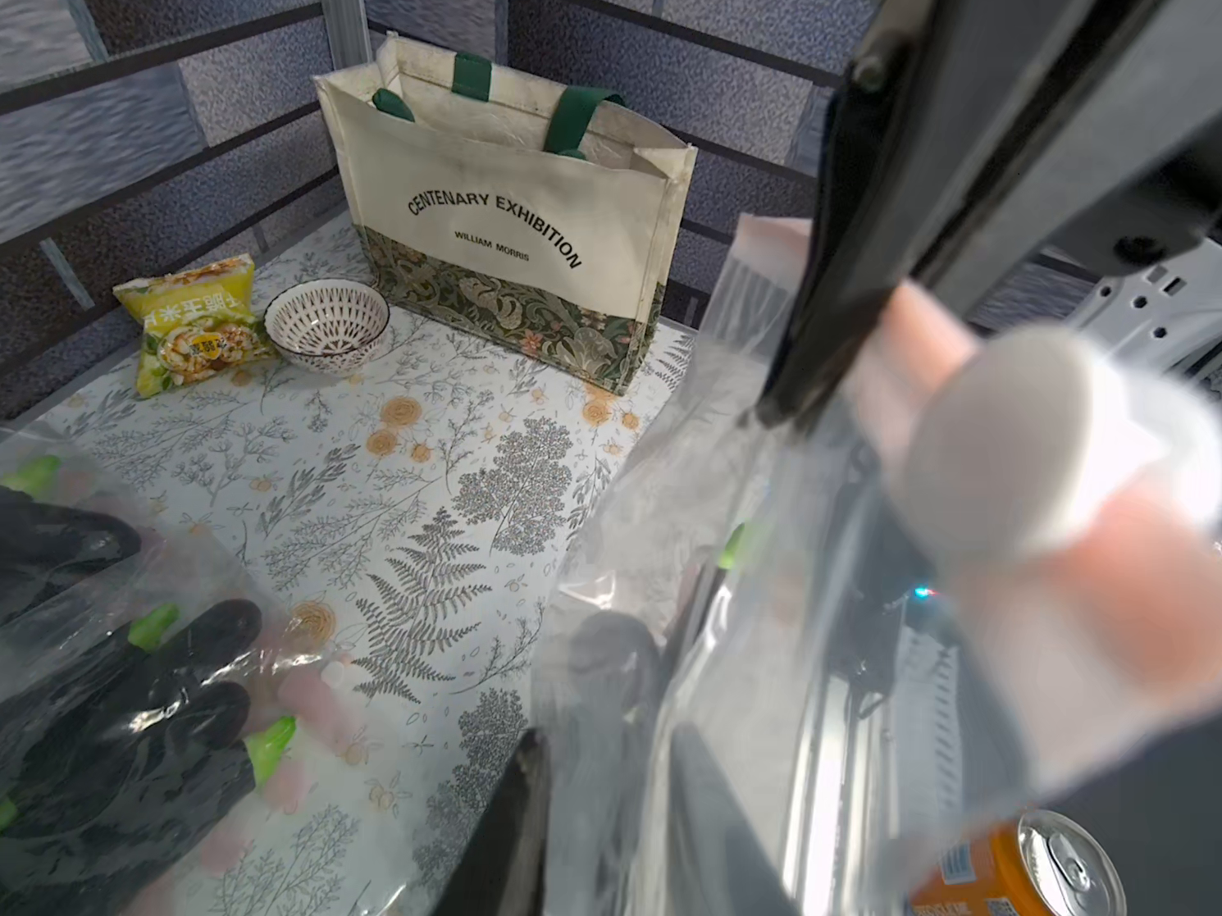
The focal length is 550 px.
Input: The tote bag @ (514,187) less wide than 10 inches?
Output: Nope.
